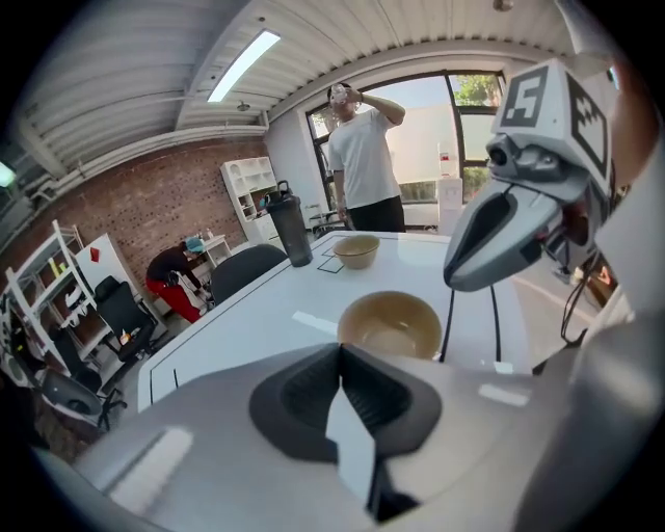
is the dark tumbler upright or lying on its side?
it's standing upright on the table.
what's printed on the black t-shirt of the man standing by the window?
his t-shirt is white, and it looks plain
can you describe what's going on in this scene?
a robot gripper is over a white table with two tan bowls and a dark tumbler on it, and another gripper with black and white markers is off to the right. a man stands behind the table with a hand raised to his face, while someone in red trousers bends over in the background. the room has a brick wall, white shelves, office chairs and big windows.
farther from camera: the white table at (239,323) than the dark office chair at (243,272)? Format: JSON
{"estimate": false}
